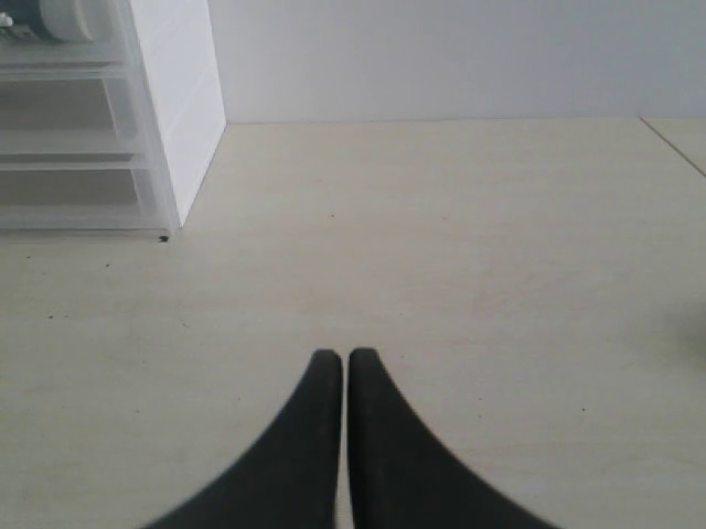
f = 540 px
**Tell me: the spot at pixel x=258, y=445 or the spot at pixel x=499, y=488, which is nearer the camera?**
The spot at pixel x=258, y=445.

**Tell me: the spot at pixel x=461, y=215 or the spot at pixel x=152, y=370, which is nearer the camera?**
The spot at pixel x=152, y=370.

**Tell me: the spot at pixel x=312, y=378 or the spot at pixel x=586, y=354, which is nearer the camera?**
The spot at pixel x=312, y=378.

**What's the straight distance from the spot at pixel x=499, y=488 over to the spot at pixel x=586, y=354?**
~12.1 centimetres

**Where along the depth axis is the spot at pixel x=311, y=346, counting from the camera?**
It's 36.7 centimetres away.

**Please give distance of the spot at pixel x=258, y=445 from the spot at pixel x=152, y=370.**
30.2 centimetres or so.

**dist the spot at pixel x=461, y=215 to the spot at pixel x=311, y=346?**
It's about 20.9 centimetres.

